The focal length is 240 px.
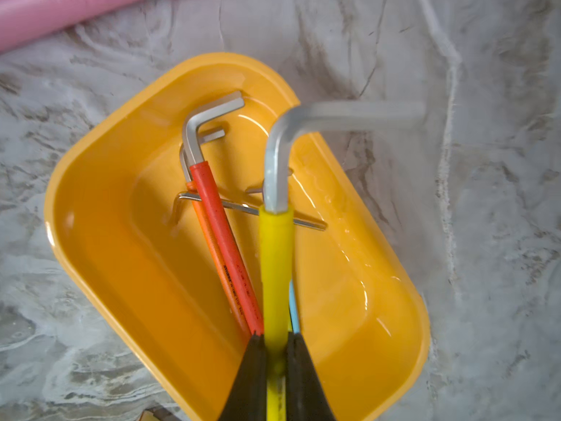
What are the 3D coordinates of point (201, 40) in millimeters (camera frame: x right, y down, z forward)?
(-64, -127, 194)

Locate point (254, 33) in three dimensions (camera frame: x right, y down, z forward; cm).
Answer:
(-2.1, -13.5, 19.8)

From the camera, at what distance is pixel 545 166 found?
238 millimetres

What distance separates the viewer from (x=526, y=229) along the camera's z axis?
243mm

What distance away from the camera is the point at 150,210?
0.199 m

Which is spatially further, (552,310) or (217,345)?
(552,310)

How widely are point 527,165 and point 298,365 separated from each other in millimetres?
294

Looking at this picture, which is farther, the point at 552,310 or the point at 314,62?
the point at 552,310

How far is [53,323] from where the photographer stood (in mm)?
205

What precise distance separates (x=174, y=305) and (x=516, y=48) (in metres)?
0.367

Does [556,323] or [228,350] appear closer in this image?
[228,350]

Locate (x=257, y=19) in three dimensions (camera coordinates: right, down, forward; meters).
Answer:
(-0.019, -0.146, 0.197)

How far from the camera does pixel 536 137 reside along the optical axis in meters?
0.234

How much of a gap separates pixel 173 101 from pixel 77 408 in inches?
10.30

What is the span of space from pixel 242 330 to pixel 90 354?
13.5 centimetres

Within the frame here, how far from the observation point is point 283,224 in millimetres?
68

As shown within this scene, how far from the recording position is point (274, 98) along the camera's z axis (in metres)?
0.161

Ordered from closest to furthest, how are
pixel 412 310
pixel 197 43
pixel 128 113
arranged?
pixel 128 113, pixel 412 310, pixel 197 43

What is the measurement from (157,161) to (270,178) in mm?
165

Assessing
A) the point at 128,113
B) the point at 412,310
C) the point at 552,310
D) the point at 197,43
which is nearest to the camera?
the point at 128,113

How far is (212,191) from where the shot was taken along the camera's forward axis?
180 mm

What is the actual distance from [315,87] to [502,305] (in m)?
0.274

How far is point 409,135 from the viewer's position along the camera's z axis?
0.221 m
